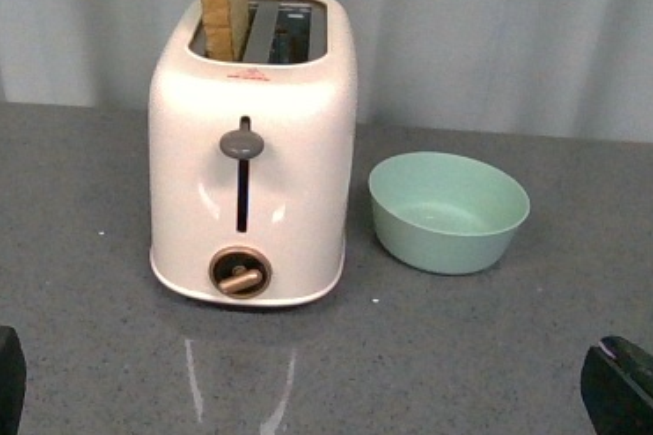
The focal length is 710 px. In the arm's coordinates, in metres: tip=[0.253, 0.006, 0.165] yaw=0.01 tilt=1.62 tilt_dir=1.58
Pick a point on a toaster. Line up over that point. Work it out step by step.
Toaster: pixel (254, 132)
Where the gripper would land: below the picture
Offset right in the picture: about 0.005 m
Offset up in the picture: about 0.283 m
Picture right, in the arm's axes = (cos(yaw), sin(yaw)) = (cos(0.01), sin(0.01)) = (1.000, 0.010)
Picture up, in the arm's axes = (-sin(yaw), cos(yaw)) = (-0.010, 1.000)
Move = offset right * picture right + offset up * picture up = 0.005 * (1.000, 0.010) + 0.283 * (-0.010, 1.000) = (0.002, 0.283) m
New position = tip + move = (0.253, 0.006) + (0.002, 0.283) = (0.255, 0.289) m
Length of the move = sqrt(0.002^2 + 0.283^2) = 0.283 m
Lined up before moving (within 0.02 m)? 0.283 >= 0.02, so no
